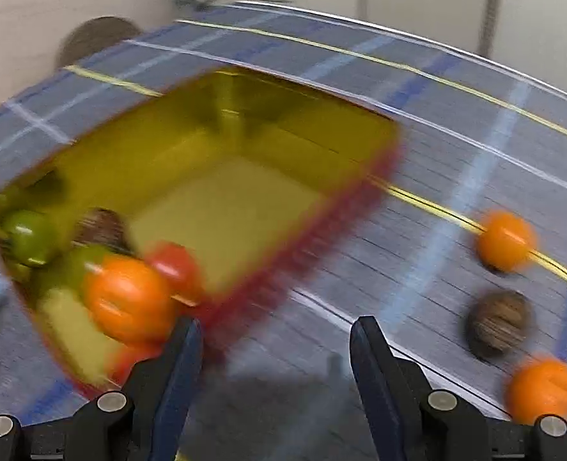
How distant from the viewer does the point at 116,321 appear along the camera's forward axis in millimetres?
158

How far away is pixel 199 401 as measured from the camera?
17.1 cm

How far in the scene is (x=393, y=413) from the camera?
0.074m

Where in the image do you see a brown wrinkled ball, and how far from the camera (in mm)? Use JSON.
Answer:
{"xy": [498, 323], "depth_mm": 169}

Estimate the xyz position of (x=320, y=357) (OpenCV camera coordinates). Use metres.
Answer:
(0.018, 0.062, 0.187)

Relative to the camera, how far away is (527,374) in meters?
0.148

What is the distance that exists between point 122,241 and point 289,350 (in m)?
0.118

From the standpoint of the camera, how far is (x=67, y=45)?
1.300 meters

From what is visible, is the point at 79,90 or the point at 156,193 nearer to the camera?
the point at 156,193

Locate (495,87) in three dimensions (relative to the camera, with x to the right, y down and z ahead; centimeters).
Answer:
(25.4, -16.9, 39.8)

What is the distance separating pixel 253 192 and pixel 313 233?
96mm

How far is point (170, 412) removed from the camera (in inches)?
2.91

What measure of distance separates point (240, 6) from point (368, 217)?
0.587 meters

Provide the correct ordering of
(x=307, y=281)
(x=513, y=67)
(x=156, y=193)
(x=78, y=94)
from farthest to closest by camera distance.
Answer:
(x=513, y=67)
(x=78, y=94)
(x=156, y=193)
(x=307, y=281)

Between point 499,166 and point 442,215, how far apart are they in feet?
0.303

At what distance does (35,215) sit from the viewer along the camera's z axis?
0.219m

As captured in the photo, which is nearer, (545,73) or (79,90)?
(79,90)

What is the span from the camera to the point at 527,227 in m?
0.201
